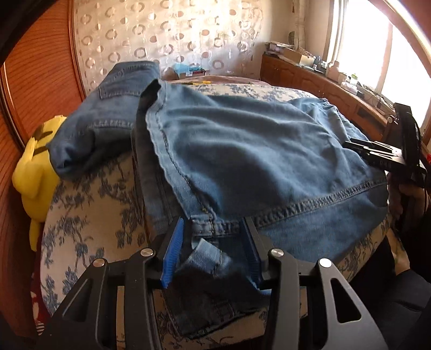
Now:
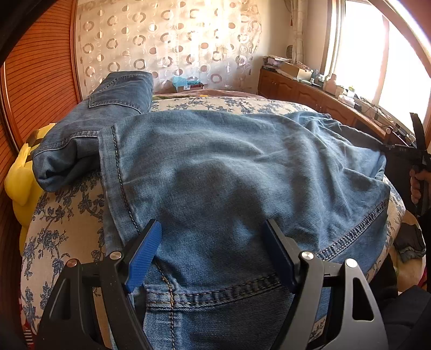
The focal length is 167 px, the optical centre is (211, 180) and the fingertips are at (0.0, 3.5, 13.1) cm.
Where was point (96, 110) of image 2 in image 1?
[109, 101]
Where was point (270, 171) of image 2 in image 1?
[279, 154]
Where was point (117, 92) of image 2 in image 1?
[128, 82]
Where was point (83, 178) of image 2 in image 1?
[99, 165]
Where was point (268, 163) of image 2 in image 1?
[277, 146]
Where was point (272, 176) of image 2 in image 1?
[279, 159]
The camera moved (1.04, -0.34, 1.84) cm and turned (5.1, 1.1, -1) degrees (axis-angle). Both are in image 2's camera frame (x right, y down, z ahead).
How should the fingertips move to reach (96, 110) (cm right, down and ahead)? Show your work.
Same point in image 1: (109, 101)
Lens distortion: too large to triangulate
Depth ~ 17.1 cm
Right of the camera ~ -15.6 cm
Down from the camera ~ -9.5 cm
From the fingertips = (right, down, depth) - fingertips = (-15.6, -9.5, 17.1) - (0.0, 3.5, 13.1) = (-15.6, -13.0, 4.0) cm
Is that point where the fingertips would close? no
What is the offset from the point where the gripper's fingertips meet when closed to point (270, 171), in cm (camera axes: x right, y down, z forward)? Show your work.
Same point in image 1: (279, 154)
Lens distortion: small
With the camera's turn undone = (279, 154) rotated by (-5.1, -1.1, 1) degrees = (275, 170)
Shift in x = 275 - 270 = 5 px, too small to triangulate
Depth ~ 14.8 cm
Right of the camera ~ 5.4 cm
Down from the camera ~ -0.8 cm
From the fingertips = (right, down, depth) - fingertips = (5.4, -0.8, 14.8) - (0.0, 3.5, 13.1) = (5.4, -4.3, 1.7) cm
Is that point where the fingertips would close? no
